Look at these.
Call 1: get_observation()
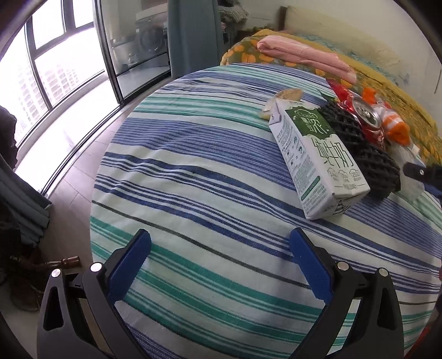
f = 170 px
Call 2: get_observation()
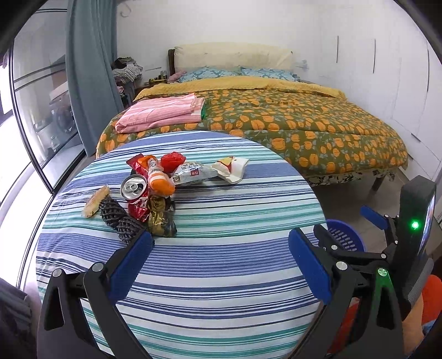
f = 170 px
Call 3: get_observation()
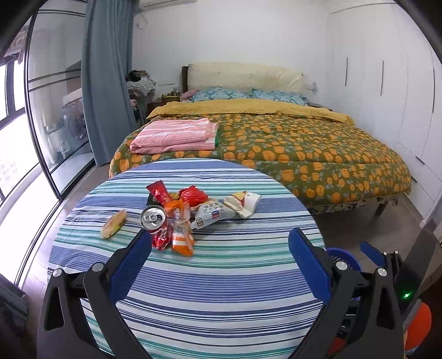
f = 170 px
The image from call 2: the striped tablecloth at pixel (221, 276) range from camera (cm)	20.7
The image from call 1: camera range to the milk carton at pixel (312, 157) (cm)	10.8
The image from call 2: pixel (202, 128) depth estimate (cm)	57.1
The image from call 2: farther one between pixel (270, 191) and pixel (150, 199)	pixel (270, 191)
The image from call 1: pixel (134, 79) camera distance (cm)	121.8
